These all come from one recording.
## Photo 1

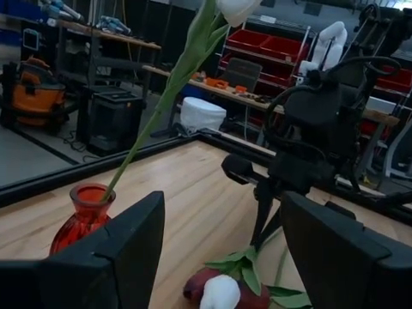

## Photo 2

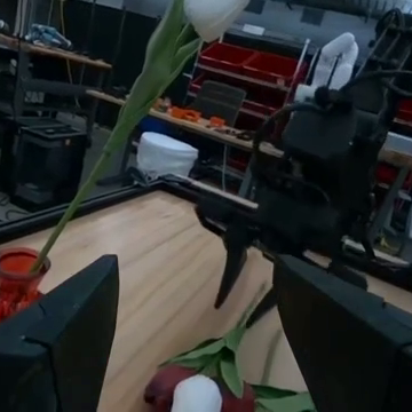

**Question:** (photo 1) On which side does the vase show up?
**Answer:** Left.

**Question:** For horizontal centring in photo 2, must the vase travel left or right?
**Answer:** Right.

